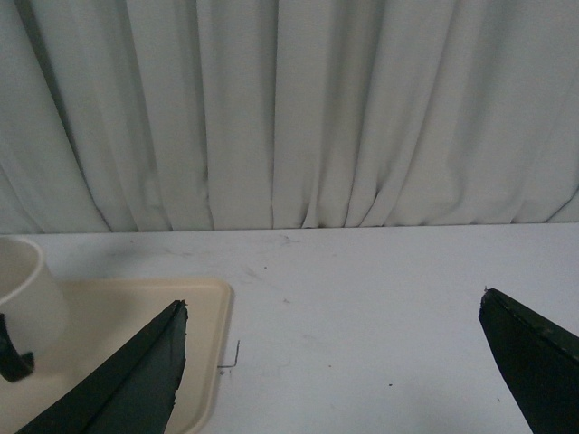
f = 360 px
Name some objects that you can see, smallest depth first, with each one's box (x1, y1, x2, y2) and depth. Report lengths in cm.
1. beige tray: [0, 278, 232, 434], 45.1 cm
2. white curtain: [0, 0, 579, 233], 47.5 cm

